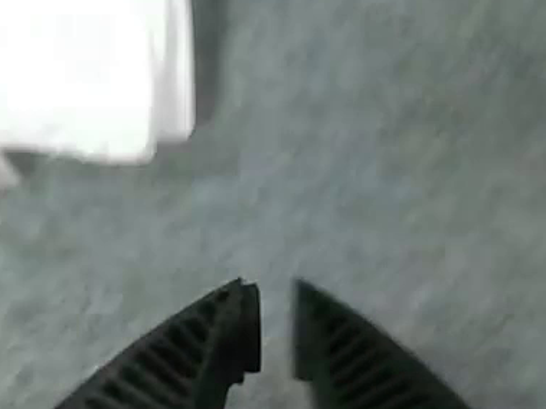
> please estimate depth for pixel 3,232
0.202 m
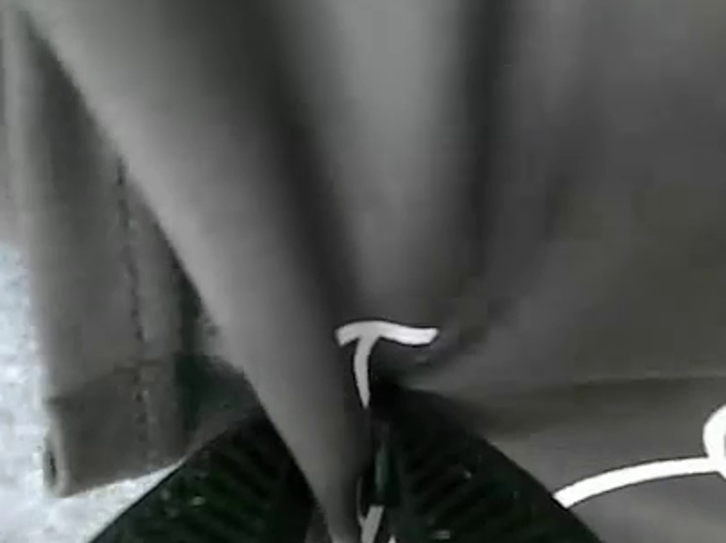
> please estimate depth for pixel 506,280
0.104 m
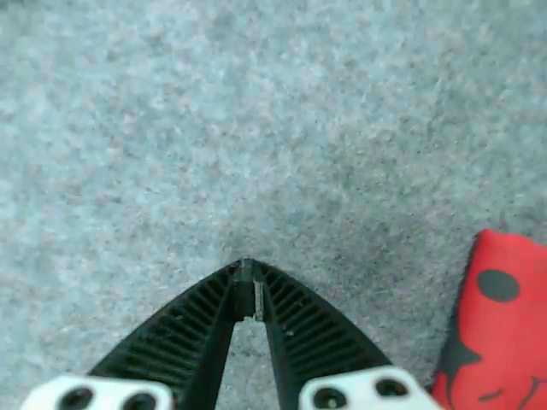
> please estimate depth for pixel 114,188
0.126 m
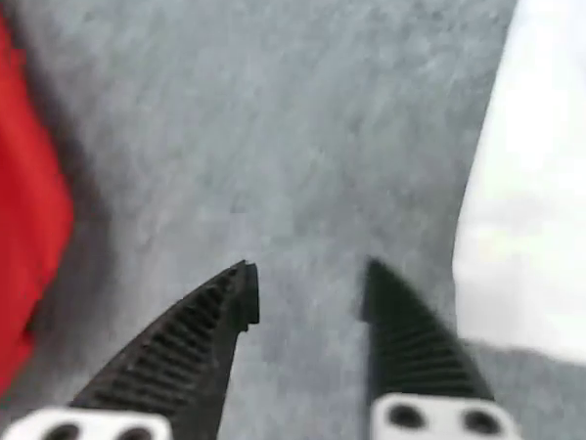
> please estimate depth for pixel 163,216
0.139 m
